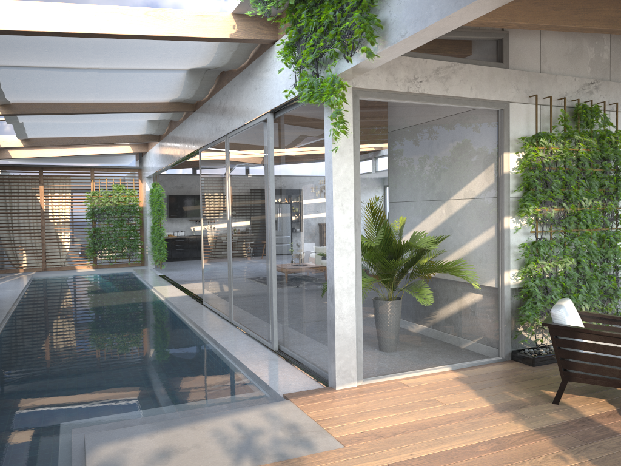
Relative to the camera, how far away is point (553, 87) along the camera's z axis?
568 cm

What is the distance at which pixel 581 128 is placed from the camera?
19.4 feet

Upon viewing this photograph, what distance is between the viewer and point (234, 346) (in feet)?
21.2

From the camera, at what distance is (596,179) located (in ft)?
18.9

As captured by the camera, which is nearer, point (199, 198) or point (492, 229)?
point (492, 229)

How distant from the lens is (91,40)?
5698mm

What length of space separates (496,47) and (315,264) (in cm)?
285

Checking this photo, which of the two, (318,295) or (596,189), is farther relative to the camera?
(596,189)

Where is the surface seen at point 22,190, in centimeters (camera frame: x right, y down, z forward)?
(-862, -128, 1611)

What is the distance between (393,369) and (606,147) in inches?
130

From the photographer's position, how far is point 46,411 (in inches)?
180

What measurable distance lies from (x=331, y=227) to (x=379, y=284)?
73 cm

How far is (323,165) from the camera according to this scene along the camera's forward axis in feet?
16.5

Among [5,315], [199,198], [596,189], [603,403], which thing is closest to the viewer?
[603,403]

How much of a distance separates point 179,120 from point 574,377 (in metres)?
9.06

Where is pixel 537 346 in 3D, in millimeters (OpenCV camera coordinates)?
(2331, 1164, 5534)

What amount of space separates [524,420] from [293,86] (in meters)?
3.34

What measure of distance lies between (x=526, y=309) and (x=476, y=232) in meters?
0.93

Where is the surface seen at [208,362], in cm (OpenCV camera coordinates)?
(-113, 144, 600)

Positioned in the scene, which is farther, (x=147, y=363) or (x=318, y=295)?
(x=147, y=363)

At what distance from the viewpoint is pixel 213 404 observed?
4670 millimetres

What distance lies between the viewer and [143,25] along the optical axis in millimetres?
5220

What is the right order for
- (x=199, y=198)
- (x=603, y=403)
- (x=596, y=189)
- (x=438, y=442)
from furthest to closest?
(x=199, y=198)
(x=596, y=189)
(x=603, y=403)
(x=438, y=442)
